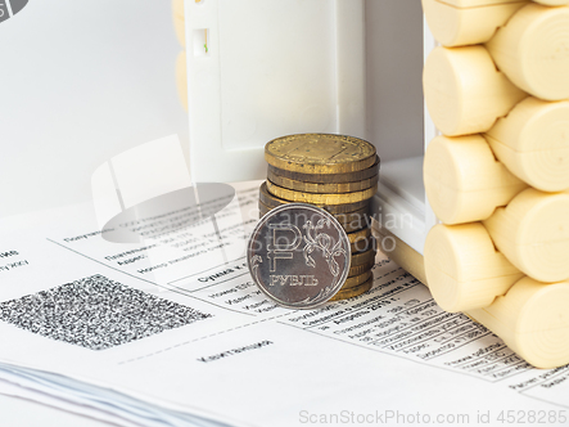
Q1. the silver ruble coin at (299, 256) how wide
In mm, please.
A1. Looks like 21 mm.

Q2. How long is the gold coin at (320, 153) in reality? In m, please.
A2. Maybe 0.022 m.

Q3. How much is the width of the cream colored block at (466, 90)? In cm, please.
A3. Around 1.6 cm across.

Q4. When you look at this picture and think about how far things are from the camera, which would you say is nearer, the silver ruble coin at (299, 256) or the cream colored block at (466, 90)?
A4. Pretty sure it's the cream colored block.

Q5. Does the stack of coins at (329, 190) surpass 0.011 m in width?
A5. Yes

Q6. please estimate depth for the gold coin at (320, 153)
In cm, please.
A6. Estimated at 25.5 cm.

